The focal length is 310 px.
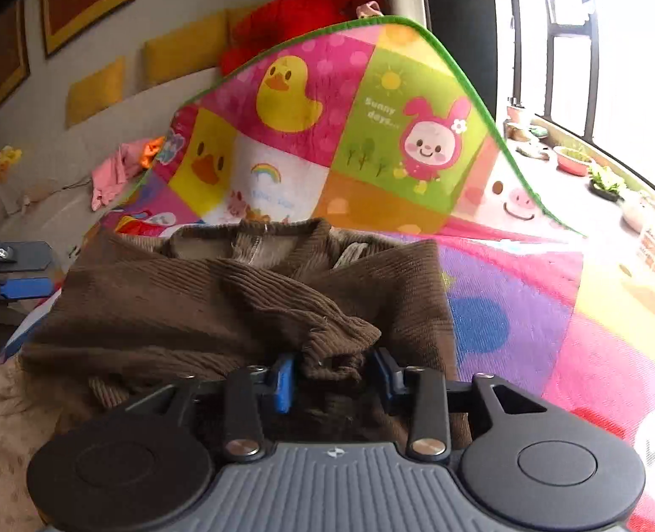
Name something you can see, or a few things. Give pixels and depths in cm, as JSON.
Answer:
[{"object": "colourful cartoon play mat", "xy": [521, 298], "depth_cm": 18.3}, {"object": "pink garment", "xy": [116, 171], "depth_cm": 75.4}, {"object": "brown ribbed sweater", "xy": [213, 298], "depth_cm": 15.2}]

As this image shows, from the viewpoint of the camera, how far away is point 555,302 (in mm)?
176

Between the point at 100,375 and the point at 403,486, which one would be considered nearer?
the point at 403,486

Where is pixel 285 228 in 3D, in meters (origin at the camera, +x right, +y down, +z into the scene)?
(-0.034, -0.031, 0.256)

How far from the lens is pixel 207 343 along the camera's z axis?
0.457 ft

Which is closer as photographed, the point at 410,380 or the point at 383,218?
the point at 410,380

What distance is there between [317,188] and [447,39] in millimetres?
656

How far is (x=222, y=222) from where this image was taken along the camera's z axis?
0.531 m

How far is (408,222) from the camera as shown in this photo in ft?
1.389

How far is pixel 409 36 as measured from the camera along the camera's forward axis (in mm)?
319

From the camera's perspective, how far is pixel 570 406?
0.399ft

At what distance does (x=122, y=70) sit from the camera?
1.002 metres

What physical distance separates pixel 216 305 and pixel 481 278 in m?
0.170

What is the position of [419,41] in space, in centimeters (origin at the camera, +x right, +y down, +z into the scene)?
(11.6, -29.3, 31.9)

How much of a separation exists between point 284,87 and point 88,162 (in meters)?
1.210

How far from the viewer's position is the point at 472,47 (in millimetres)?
701

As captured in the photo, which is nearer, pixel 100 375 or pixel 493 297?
pixel 100 375

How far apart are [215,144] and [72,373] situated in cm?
53.0
